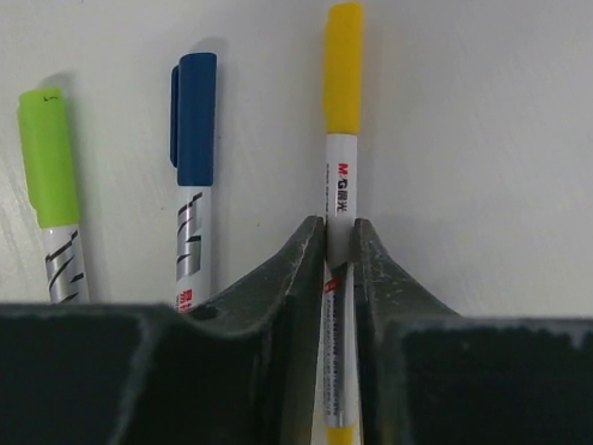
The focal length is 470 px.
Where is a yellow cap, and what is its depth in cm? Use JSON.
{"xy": [343, 66], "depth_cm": 15.0}
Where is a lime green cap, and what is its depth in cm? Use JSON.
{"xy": [49, 157], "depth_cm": 14.0}
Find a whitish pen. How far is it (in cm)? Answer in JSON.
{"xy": [339, 182], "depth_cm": 14.9}
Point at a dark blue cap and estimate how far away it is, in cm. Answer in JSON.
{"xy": [195, 115], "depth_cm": 14.6}
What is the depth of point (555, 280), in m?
0.17
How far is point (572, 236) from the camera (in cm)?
16.7
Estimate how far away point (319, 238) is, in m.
0.13
